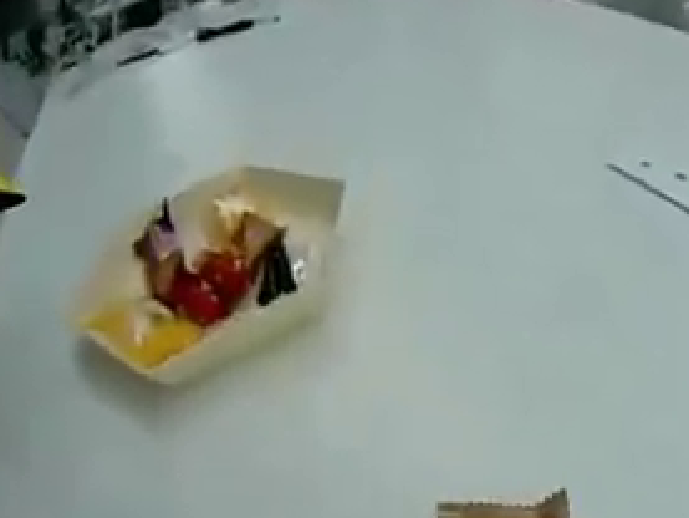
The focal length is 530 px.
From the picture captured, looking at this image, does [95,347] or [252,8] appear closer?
[95,347]

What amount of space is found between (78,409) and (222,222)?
172 millimetres

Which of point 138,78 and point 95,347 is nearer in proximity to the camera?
point 95,347

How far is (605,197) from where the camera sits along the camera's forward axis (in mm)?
387

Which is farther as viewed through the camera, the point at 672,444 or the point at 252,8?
the point at 252,8

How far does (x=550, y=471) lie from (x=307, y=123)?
0.477m

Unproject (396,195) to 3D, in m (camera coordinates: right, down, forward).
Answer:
(0.041, -0.052, 0.433)

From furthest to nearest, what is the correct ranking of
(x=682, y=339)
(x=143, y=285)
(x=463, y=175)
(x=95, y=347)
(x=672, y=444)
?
(x=463, y=175)
(x=143, y=285)
(x=95, y=347)
(x=682, y=339)
(x=672, y=444)

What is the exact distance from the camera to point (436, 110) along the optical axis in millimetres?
567

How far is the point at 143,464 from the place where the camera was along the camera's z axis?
0.895ft

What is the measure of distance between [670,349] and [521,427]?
0.346 ft

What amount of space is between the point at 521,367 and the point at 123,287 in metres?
0.304

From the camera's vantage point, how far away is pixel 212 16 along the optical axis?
1425 mm

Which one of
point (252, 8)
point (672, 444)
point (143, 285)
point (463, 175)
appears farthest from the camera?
point (252, 8)

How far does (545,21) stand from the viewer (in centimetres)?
89.7

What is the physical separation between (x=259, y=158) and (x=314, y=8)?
882mm

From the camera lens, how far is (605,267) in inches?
12.66

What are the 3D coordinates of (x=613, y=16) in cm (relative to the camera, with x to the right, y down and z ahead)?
(51.6, -54.8, 93.9)

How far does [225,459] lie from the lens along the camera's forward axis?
264mm

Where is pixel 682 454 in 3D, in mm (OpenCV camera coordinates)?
(162, 93, 204)

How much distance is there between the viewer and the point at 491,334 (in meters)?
0.294

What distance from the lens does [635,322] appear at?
0.278 m
